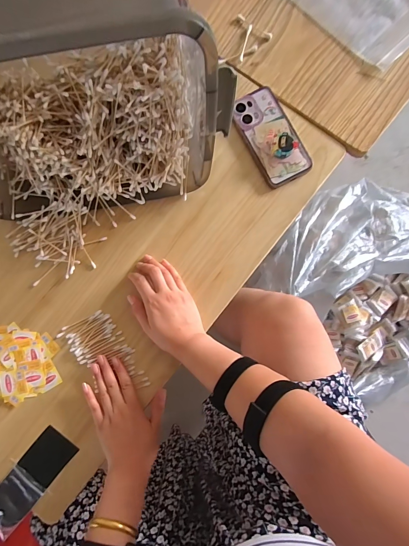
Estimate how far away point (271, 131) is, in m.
0.468
